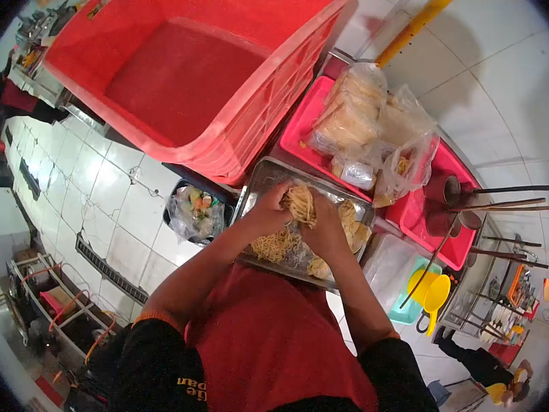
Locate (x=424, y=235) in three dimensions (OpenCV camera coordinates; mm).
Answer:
(545, 107, 625)

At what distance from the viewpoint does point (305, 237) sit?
0.41m

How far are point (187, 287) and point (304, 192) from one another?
0.29 meters

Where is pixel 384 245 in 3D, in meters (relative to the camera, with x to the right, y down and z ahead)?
(0.314, 0.112, 0.542)

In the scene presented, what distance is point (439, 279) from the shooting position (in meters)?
0.51

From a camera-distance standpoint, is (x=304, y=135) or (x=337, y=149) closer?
(x=337, y=149)

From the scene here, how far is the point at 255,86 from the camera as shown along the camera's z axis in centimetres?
19.0

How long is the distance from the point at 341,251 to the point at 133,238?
156.9cm

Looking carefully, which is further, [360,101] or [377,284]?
[377,284]

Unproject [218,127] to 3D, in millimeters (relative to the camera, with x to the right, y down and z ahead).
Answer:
(-53, -75, 188)

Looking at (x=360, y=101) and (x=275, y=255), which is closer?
(x=360, y=101)

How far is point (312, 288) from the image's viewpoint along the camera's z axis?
1.799 feet

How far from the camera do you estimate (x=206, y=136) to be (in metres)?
0.19

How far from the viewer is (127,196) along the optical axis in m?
1.35

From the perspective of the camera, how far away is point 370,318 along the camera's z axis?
34.6 cm

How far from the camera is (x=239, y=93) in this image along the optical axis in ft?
0.62

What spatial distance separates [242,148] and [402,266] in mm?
568

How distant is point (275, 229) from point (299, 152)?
26.3 cm

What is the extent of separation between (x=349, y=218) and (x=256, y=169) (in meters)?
0.28

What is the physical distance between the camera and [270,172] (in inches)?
23.04

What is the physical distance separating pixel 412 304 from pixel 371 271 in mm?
359
